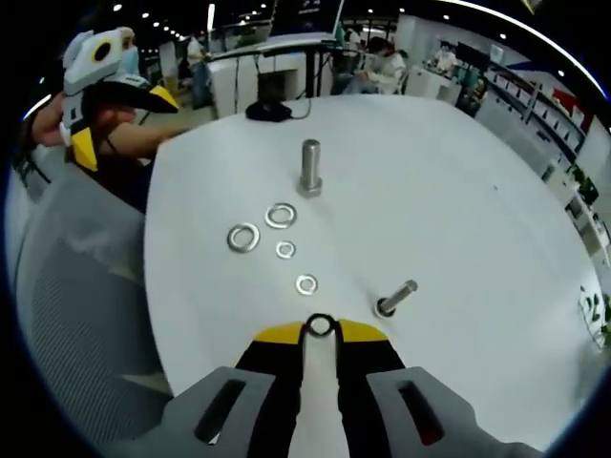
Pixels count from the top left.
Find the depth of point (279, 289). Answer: 7.0in
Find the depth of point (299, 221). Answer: 8.7in
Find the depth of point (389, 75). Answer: 56.9in
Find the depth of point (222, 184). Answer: 10.2in
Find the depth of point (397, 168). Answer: 11.4in
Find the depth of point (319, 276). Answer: 7.3in
